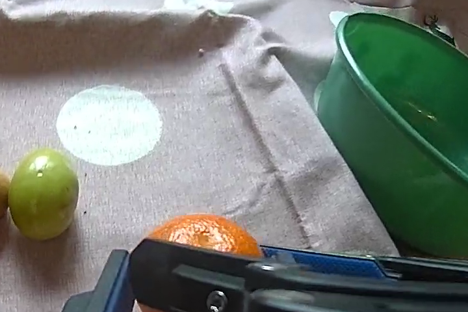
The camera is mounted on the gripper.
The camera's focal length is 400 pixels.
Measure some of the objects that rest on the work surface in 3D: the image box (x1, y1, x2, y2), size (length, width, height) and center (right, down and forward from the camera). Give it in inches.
1. green tomato: [8, 148, 79, 240]; [1.4, 1.2, 1.2]; [-3.5, 0.9, 6.8] in

